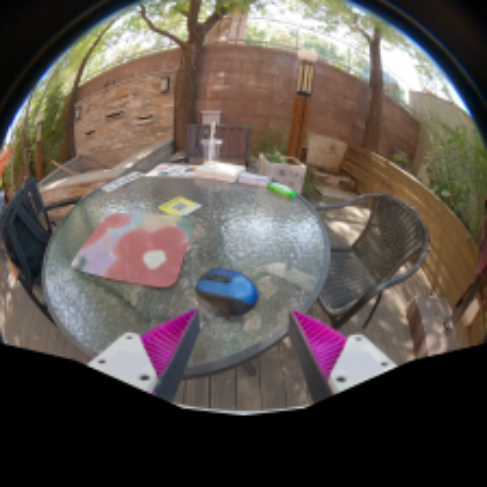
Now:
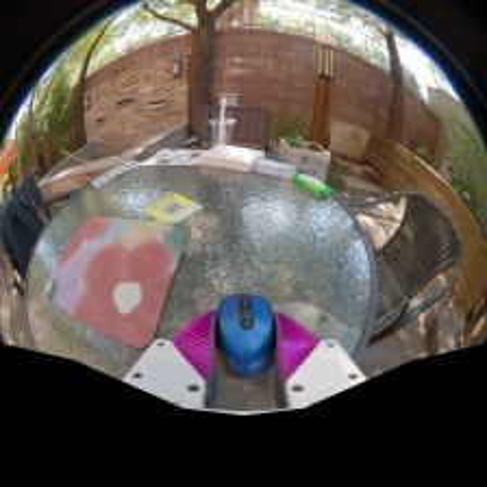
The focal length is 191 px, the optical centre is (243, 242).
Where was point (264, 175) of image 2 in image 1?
[245, 184]
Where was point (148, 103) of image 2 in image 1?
[136, 118]
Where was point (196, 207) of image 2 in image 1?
[197, 205]
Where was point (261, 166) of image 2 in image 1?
[243, 177]
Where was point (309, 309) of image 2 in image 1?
[278, 262]
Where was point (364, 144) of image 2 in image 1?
[340, 155]
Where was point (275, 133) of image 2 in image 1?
[254, 149]
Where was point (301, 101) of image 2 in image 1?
[280, 116]
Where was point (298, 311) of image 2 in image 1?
[271, 263]
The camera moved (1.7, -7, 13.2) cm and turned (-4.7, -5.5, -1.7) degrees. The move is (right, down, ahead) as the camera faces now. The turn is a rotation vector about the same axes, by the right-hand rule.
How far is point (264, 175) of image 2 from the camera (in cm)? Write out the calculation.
In image 1: (245, 184)
Lens distortion: small
With the camera's turn undone = (245, 184) rotated by (4.7, 5.5, 1.7) degrees = (266, 166)
Shift in y = 166 - 175 = -9 px, too small to triangulate
Depth ≈ 45.8 cm
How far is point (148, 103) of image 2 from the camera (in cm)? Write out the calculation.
In image 1: (136, 118)
Lens distortion: too large to triangulate
Depth ≈ 227.6 cm
